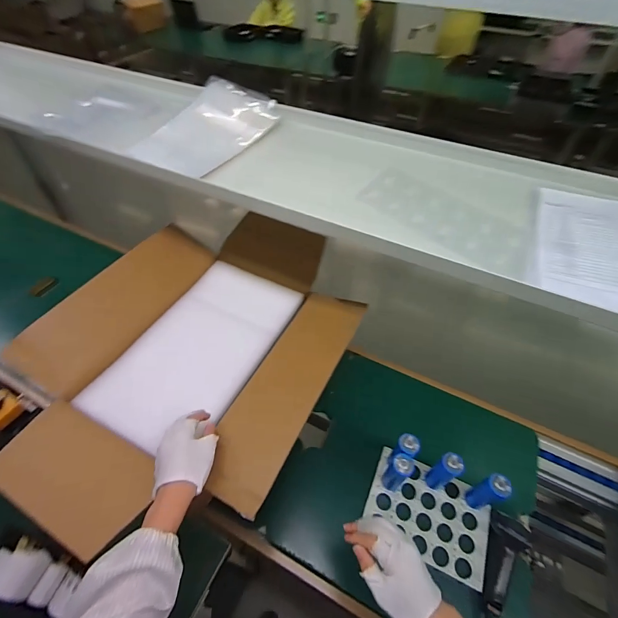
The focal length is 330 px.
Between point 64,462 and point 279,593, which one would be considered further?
point 279,593

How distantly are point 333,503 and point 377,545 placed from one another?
0.347 m

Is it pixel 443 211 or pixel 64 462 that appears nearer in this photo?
pixel 443 211

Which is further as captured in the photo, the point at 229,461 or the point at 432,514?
the point at 432,514

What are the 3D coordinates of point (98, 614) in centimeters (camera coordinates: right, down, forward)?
(-23.0, 33.3, 36.4)

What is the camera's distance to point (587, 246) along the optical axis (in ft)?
1.459

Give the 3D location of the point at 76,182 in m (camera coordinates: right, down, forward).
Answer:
(-0.879, -0.479, 1.262)

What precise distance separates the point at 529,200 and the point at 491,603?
0.683 metres

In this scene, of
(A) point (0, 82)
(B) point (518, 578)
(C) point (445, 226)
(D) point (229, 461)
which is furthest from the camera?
(A) point (0, 82)

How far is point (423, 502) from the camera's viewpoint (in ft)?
2.349

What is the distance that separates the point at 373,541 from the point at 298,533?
364mm

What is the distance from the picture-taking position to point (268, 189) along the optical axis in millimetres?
569

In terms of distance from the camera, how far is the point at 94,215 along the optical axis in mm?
1345

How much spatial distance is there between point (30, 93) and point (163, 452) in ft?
3.902

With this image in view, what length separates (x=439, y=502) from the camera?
28.06 inches

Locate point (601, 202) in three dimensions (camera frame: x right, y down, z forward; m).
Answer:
(0.404, -0.147, 0.460)

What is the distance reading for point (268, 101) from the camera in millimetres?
644

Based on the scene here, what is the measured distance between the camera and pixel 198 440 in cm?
51.1

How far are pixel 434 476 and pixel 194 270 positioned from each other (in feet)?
2.485

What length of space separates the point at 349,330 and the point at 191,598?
0.605 m

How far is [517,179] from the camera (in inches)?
19.10

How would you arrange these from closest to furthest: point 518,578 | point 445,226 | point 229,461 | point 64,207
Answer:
point 445,226, point 229,461, point 518,578, point 64,207

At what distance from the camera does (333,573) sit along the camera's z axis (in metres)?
0.703
